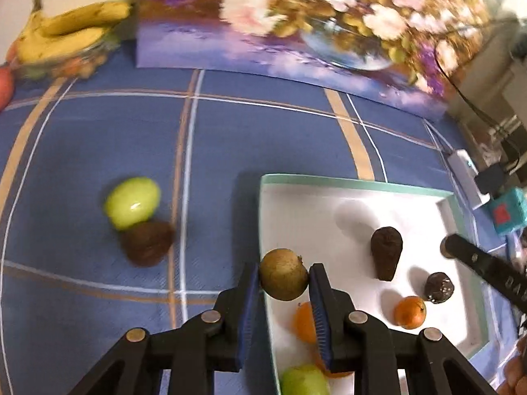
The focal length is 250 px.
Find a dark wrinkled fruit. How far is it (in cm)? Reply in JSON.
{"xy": [438, 290], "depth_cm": 22.2}
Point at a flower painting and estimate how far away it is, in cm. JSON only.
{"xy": [374, 8], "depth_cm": 26.4}
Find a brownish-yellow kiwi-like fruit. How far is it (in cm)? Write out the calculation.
Pixel: (282, 272)
Endpoints: (271, 250), (294, 299)
Size in pixels = √((294 − 271)² + (299 − 250)²) = 54 px
Actual size ≈ 2.7 cm
Distance from the camera = focal length × actual size / size in pixels = 250 × 2.7 / 54 = 12.5 cm
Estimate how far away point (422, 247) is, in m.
0.276
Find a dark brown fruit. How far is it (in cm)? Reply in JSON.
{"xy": [386, 239], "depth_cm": 23.1}
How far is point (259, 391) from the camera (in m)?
0.159
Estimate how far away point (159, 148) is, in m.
0.229
